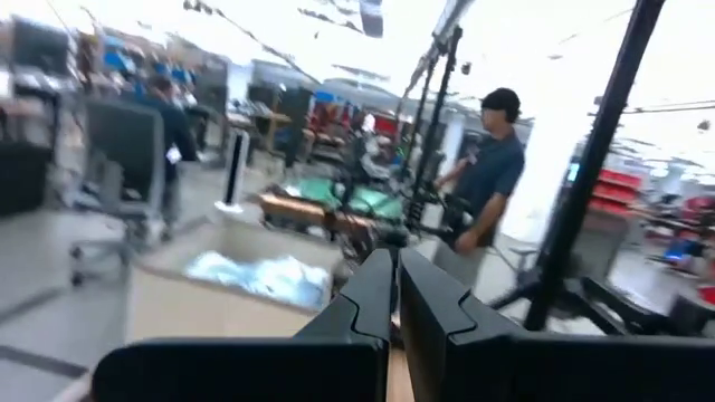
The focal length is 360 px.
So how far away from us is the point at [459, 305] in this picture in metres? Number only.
0.07

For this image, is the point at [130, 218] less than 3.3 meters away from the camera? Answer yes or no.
Yes

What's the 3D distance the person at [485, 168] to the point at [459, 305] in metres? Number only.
2.02

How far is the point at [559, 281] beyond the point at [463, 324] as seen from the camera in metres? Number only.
0.70

